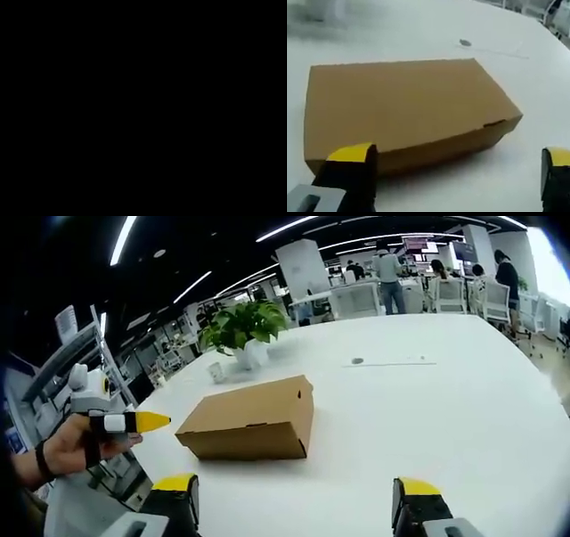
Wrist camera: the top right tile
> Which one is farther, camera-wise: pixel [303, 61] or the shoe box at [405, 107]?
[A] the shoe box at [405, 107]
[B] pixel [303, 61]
B
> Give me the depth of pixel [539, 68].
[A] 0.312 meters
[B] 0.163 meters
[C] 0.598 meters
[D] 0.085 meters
C
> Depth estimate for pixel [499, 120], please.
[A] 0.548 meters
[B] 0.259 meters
B
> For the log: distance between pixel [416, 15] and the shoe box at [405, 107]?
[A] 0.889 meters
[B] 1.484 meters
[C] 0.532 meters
C
